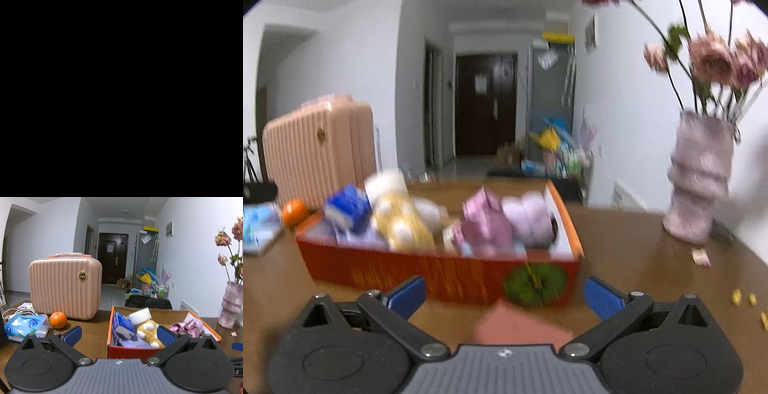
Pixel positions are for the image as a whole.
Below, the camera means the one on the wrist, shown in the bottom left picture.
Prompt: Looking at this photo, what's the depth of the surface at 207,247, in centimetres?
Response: 87.5

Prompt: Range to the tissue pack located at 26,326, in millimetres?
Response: 250

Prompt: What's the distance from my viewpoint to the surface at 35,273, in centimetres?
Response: 36.8

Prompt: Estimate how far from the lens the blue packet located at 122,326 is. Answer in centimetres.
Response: 27.3

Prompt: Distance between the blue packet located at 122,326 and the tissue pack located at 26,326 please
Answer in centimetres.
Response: 27.8

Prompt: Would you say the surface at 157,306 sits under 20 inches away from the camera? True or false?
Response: false

